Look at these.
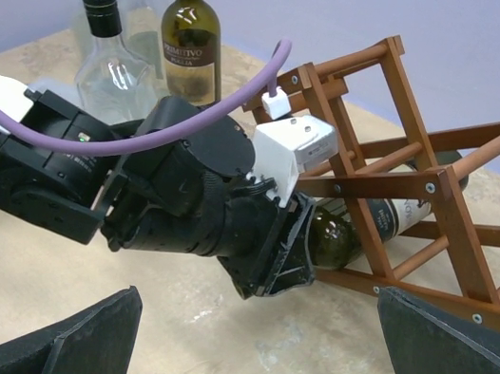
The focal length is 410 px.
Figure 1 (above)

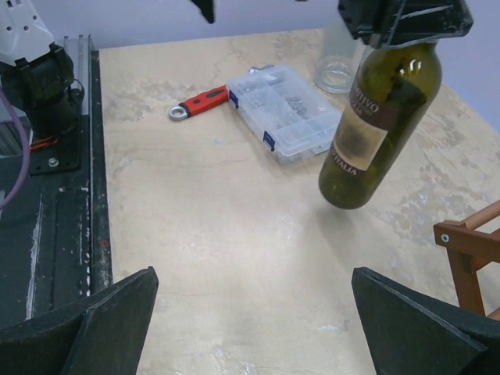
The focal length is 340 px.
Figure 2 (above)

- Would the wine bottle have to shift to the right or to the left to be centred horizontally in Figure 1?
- Right.
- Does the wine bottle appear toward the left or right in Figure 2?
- Right.
